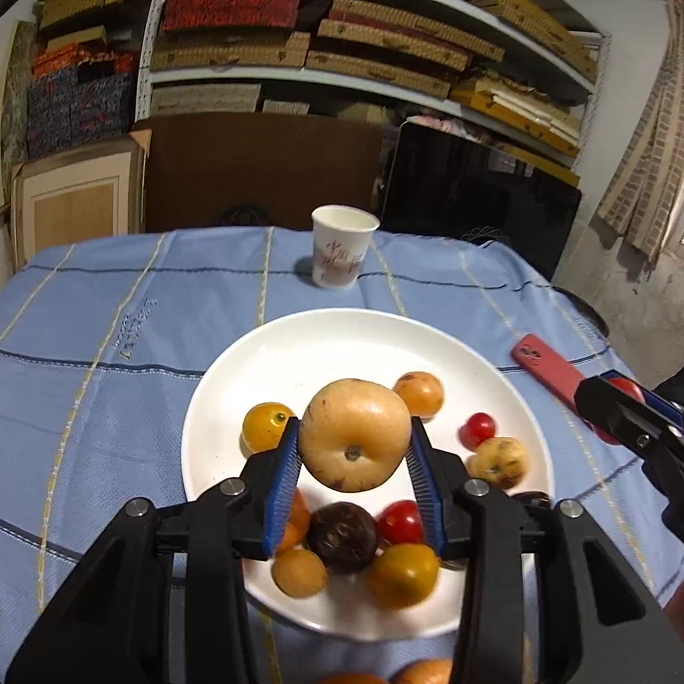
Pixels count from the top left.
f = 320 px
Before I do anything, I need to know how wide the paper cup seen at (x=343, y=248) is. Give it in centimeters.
6.1 centimetres
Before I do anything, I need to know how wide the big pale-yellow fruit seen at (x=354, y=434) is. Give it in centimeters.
3.7 centimetres
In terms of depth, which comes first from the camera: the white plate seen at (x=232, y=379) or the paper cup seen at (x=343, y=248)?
the white plate
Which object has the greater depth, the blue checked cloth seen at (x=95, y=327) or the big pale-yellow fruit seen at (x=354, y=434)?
the blue checked cloth
